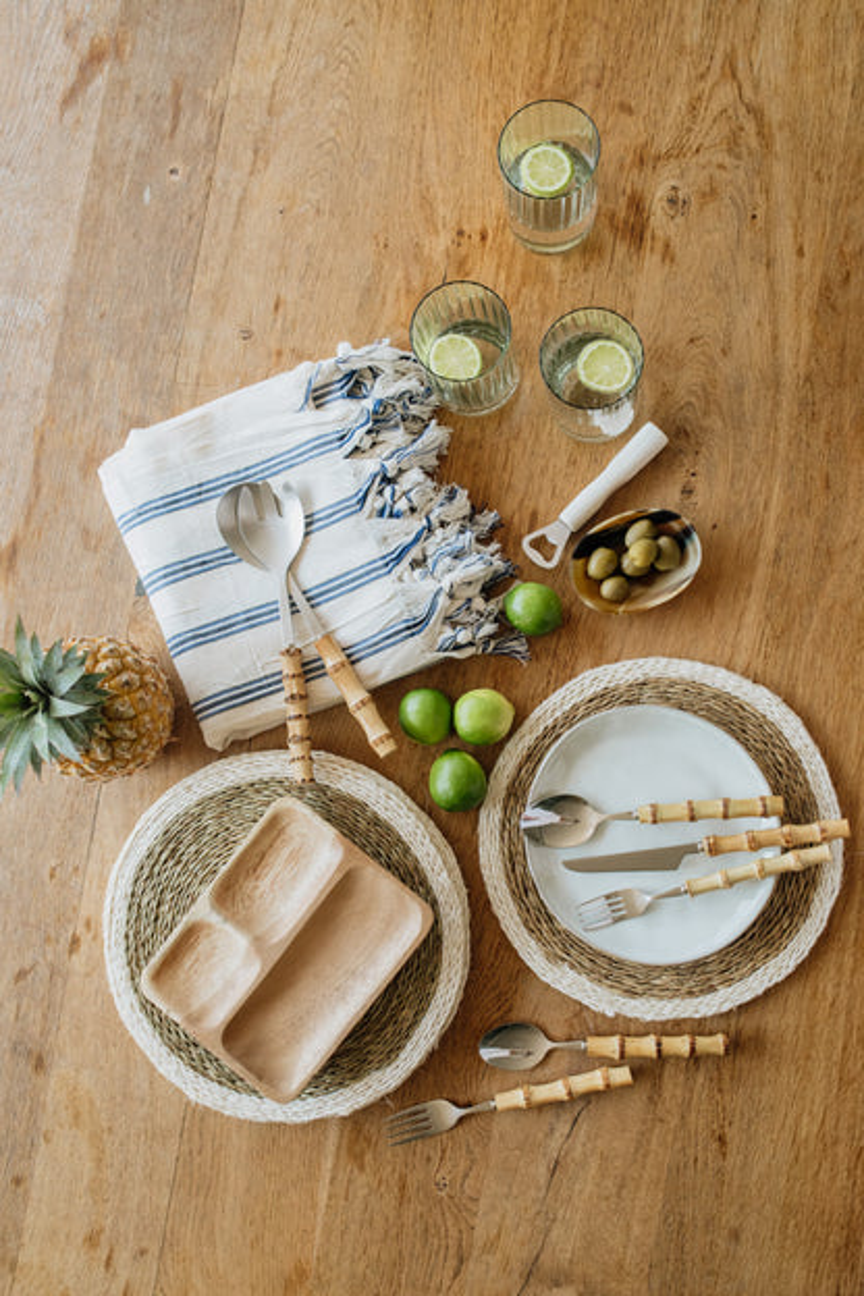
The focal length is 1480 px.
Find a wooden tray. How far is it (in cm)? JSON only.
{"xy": [285, 950], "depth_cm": 124.9}
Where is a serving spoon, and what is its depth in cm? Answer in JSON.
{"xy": [273, 555], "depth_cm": 131.4}
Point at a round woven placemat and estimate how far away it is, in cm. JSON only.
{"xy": [192, 869], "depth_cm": 131.4}
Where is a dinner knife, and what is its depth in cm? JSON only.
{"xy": [709, 848], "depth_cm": 123.8}
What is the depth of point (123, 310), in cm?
140.0
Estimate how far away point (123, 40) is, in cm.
141.5
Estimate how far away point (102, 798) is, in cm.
136.3
